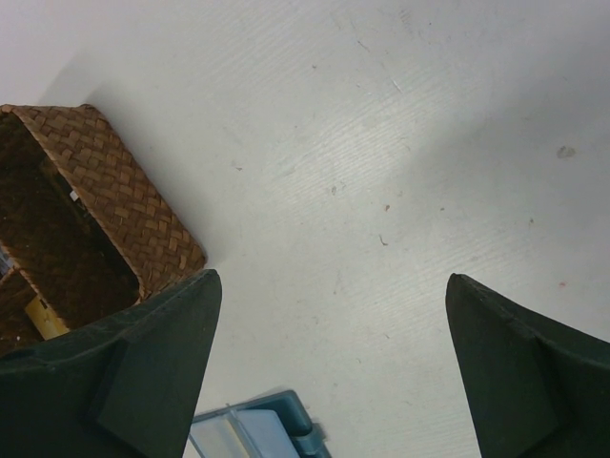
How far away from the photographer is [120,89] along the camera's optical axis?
38.6 cm

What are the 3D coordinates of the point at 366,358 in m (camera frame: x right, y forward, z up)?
(0.056, 0.371, -0.117)

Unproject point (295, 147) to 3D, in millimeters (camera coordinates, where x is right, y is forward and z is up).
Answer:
(-7, 340, 67)

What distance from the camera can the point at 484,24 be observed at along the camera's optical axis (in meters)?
0.27

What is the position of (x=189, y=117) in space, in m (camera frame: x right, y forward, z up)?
(-0.100, 0.369, 0.097)

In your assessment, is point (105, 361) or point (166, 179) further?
point (166, 179)

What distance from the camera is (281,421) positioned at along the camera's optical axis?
16.52 inches

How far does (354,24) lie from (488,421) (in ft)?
0.91

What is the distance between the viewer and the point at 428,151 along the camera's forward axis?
0.989 feet

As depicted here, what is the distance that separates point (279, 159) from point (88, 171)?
155 millimetres

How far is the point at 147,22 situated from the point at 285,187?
0.18m

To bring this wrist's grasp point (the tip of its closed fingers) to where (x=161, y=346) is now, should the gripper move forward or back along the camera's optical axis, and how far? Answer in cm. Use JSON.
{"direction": "back", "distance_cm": 4.7}

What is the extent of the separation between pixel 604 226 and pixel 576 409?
0.871 ft

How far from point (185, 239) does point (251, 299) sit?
0.08 meters

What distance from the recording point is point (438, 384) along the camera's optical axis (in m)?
0.35

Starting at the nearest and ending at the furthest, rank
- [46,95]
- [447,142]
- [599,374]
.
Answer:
[599,374] → [447,142] → [46,95]

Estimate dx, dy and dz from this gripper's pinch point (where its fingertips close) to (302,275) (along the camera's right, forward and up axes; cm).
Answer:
(-1.1, 22.2, -2.3)

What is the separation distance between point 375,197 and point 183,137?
0.18 m

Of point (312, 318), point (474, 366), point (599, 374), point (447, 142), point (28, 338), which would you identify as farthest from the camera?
point (28, 338)

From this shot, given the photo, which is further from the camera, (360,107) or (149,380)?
(360,107)

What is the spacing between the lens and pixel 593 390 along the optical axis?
2.36 inches

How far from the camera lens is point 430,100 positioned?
292 mm

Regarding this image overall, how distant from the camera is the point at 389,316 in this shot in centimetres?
35.1

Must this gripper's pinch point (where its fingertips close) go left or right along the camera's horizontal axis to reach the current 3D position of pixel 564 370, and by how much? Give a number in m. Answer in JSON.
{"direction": "right", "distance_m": 0.035}

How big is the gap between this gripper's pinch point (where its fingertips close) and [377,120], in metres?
0.19

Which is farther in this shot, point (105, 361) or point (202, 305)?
point (202, 305)

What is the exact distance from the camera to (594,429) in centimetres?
6.0
